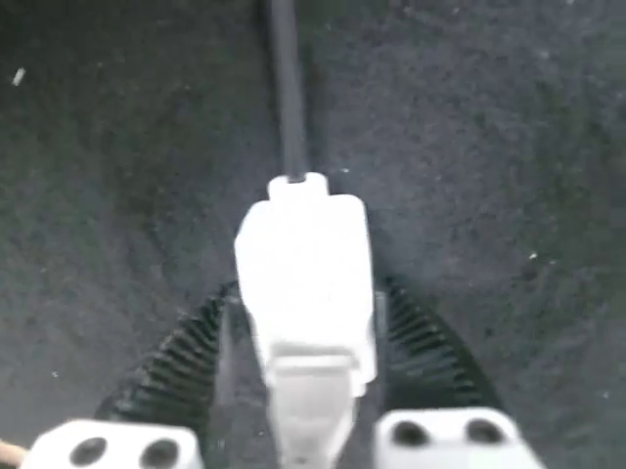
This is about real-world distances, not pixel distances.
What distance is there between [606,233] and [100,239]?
131mm

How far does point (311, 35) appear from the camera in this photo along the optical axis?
0.092 metres

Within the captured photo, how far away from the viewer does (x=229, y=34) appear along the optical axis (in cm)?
9.4

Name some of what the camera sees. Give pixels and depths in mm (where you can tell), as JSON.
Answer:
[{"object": "black cord", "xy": [284, 88]}, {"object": "white connector", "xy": [308, 264], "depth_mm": 103}]

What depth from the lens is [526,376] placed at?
13.3 centimetres

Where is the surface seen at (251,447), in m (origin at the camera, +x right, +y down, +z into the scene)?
(-0.021, 0.082, 0.166)

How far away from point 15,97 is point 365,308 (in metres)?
0.098

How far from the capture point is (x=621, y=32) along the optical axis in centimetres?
8.5

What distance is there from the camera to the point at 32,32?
99 millimetres

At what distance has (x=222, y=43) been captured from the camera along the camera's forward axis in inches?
3.75

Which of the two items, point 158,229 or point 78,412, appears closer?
point 158,229

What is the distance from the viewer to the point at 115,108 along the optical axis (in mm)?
105

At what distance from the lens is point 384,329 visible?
10.6 centimetres

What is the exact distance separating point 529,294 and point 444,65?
0.214 ft

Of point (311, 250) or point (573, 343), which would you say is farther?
point (573, 343)

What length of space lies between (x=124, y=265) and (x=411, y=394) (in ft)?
0.285

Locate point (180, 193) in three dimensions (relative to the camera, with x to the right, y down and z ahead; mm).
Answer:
(-33, -9, 115)
